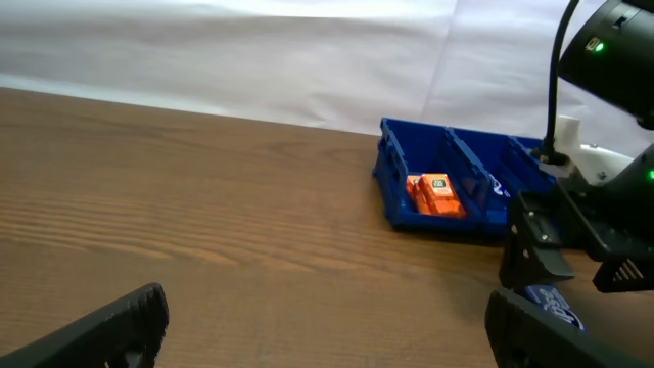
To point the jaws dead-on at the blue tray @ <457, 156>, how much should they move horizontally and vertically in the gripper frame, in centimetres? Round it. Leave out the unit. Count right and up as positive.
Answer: [16, -9]
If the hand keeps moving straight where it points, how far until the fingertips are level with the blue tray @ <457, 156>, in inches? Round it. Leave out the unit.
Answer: 13
